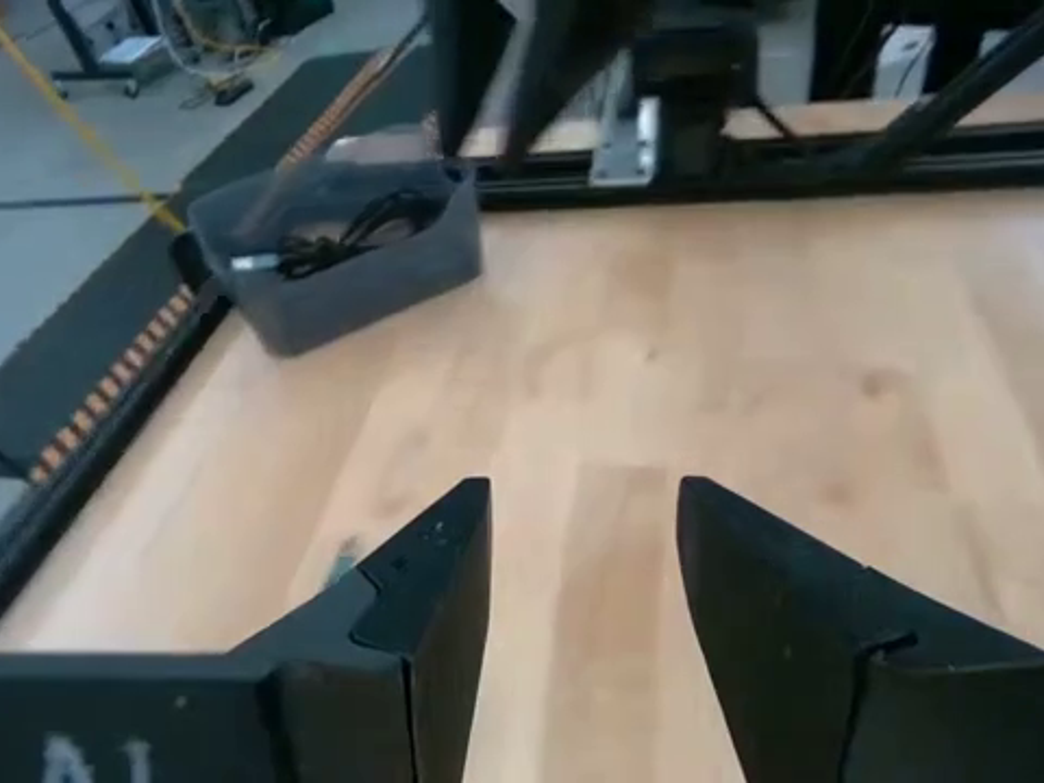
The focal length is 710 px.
Quick check: width of the small grey bin in cm? Roughly is fine. Answer in a sentence.
=> The small grey bin has a width of 19 cm.
Compute the depth of the small grey bin in camera coordinates. [cm] Roughly is fine. Answer in a sentence.
=> The estimated depth of the small grey bin from the camera is 49 cm.
